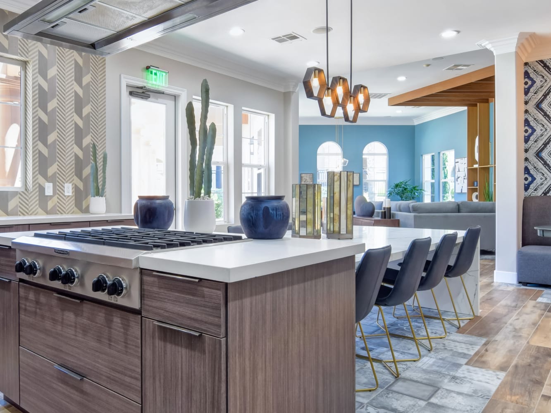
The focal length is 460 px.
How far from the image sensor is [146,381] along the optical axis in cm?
129

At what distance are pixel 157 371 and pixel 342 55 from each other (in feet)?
17.3

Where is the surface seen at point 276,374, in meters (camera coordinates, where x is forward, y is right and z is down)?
(1.30, 0.00, 0.48)

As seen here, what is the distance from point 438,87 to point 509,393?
6895mm

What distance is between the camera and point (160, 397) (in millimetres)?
1256

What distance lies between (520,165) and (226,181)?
3505 mm

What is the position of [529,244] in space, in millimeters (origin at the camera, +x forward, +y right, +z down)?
(5512, 2859, 434)

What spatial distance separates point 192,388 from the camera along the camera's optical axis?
118 cm

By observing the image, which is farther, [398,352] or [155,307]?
[398,352]

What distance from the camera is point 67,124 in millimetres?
4106

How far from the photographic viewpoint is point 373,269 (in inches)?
83.2

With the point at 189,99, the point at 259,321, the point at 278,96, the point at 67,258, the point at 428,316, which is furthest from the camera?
the point at 278,96

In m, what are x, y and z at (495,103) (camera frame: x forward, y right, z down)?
(5.22, 2.36, -1.12)

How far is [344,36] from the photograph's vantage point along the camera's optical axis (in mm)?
5079

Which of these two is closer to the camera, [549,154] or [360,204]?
[549,154]

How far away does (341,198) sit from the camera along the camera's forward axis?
226 cm

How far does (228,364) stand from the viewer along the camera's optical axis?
1.12 meters

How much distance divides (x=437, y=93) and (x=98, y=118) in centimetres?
631

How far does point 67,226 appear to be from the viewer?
349 centimetres

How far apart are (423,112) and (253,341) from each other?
38.0 ft

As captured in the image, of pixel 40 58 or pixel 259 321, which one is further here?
pixel 40 58

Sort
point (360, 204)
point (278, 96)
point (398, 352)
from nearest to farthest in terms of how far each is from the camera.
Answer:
point (398, 352) → point (278, 96) → point (360, 204)

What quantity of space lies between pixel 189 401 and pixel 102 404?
0.42m
